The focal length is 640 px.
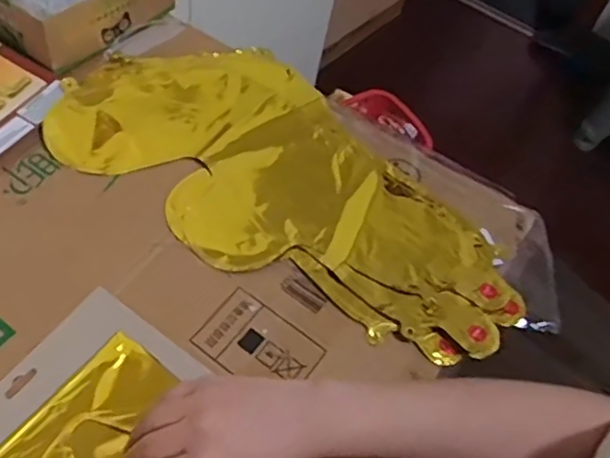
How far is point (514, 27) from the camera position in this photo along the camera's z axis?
241.0cm

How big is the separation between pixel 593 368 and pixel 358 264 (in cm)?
44.9

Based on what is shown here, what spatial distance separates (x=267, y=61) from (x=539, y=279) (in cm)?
35.7

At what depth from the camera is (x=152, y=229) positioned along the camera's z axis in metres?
0.553

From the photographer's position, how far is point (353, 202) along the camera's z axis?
1.985 feet

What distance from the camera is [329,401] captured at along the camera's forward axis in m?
0.426

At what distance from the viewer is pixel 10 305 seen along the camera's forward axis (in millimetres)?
493

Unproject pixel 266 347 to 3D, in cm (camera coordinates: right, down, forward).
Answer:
(-3.2, 9.5, 51.7)

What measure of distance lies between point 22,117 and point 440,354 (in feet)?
1.466

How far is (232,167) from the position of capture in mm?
618

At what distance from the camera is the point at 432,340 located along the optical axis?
1.789ft

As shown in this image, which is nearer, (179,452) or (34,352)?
(179,452)

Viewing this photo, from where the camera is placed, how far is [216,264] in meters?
0.547

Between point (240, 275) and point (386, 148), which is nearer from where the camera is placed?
point (240, 275)

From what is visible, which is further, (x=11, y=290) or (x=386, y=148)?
(x=386, y=148)

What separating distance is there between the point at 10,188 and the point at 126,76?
0.174 meters

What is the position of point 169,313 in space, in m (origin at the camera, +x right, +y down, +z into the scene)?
(-0.111, 0.069, 0.515)

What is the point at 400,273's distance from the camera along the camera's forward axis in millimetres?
573

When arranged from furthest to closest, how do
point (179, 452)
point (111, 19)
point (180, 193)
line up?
point (111, 19), point (180, 193), point (179, 452)

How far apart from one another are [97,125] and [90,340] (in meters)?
0.233

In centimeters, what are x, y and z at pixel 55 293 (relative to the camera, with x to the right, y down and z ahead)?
(-20.4, 5.3, 50.6)

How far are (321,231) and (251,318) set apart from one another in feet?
0.362

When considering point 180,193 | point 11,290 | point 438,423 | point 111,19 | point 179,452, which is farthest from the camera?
point 111,19
